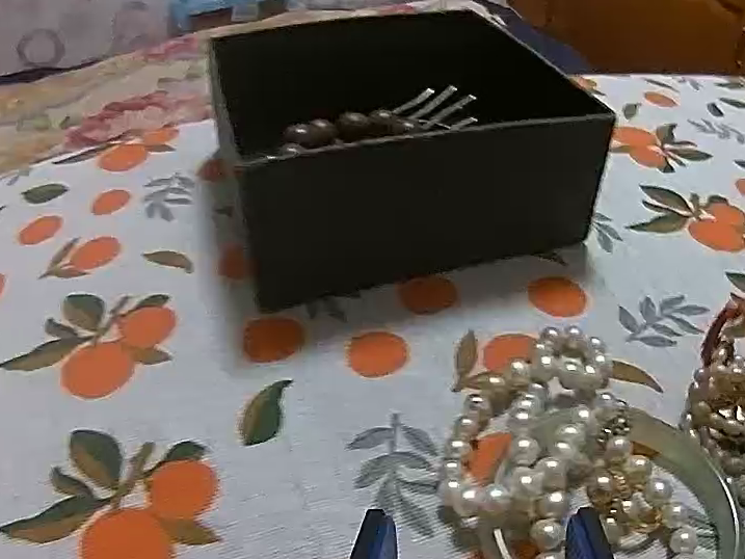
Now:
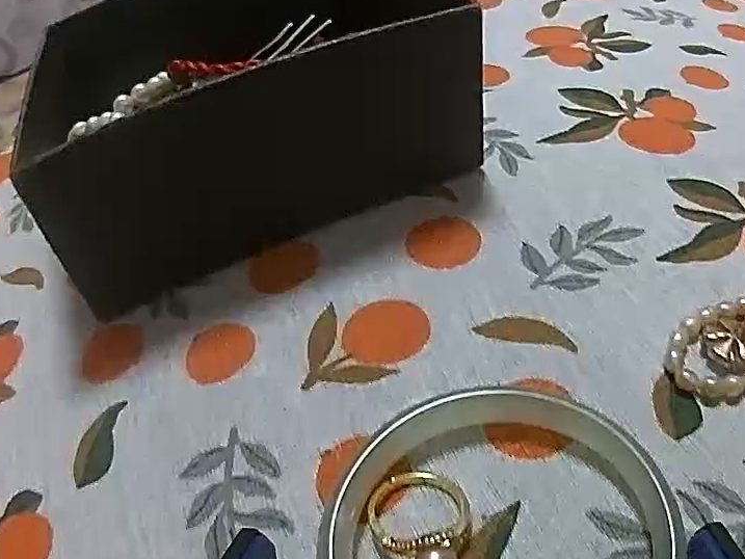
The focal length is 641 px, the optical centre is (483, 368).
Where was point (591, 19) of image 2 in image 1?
[663, 126]
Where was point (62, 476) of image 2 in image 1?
[228, 434]
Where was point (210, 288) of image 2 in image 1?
[364, 301]
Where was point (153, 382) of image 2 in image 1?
[316, 369]
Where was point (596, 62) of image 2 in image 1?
[669, 166]
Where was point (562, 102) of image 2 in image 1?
[643, 197]
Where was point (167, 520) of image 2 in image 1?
[337, 480]
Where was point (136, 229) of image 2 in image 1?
[321, 239]
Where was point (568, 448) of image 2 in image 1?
[656, 460]
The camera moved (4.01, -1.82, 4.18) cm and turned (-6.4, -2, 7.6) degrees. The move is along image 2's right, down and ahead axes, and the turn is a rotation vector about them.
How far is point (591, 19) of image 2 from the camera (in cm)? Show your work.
Same point in image 1: (663, 126)
Lens distortion: too large to triangulate
Depth by eye: about 27.1 cm
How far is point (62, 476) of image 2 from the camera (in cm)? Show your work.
Same point in image 1: (228, 434)
Lens distortion: too large to triangulate
Depth by eye: about 13.2 cm
